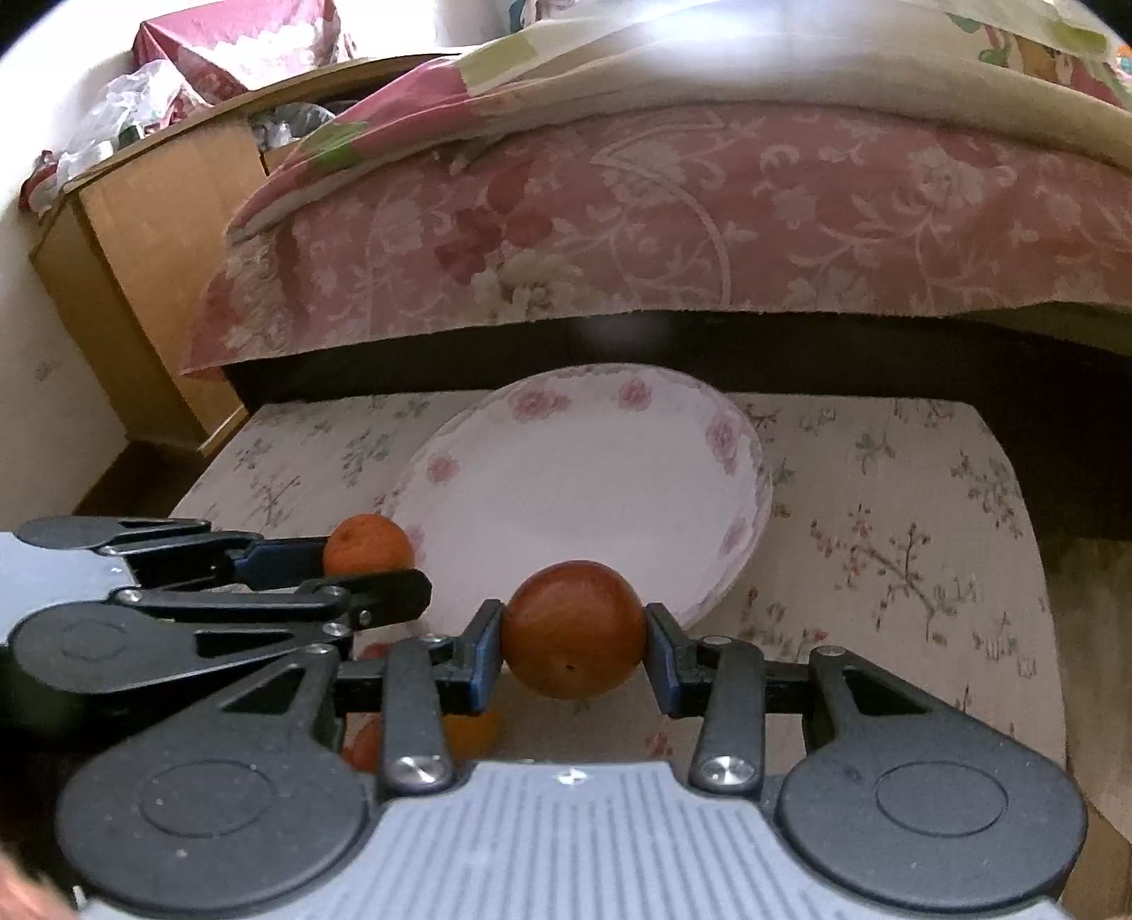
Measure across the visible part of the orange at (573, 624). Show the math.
Physical size ≈ 3.4 cm
Edge pixels: (573, 561), (573, 698)
Size in pixels = 698 - 561 = 137 px
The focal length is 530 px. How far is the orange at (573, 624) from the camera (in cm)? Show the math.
Distance = focal length × physical size / size in pixels = 530 × 3.4 / 137 = 13.2 cm
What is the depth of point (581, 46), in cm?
21.6
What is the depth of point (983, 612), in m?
0.166
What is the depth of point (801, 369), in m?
0.269
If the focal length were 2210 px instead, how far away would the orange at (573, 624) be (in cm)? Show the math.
Distance = focal length × physical size / size in pixels = 2210 × 3.4 / 137 = 54.8 cm
